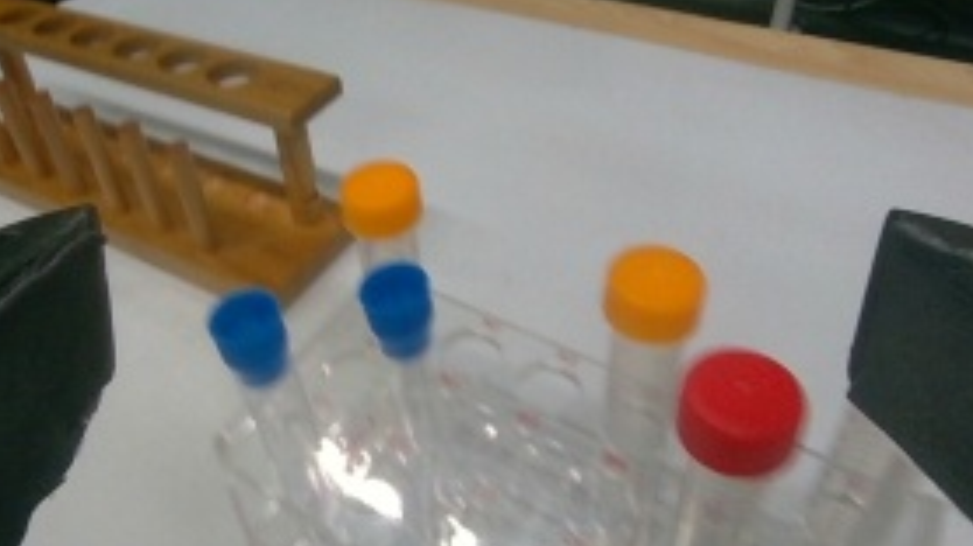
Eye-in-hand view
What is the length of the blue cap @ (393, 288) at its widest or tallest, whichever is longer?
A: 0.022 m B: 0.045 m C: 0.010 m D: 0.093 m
A

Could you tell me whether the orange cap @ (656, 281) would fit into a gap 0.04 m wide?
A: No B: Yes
B

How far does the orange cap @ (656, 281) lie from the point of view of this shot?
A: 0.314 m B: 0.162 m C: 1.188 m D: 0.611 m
B

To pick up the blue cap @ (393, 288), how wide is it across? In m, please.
0.015 m

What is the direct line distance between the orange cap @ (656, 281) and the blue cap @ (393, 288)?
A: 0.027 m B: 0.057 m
B

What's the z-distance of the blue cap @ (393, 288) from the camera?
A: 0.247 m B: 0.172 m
B

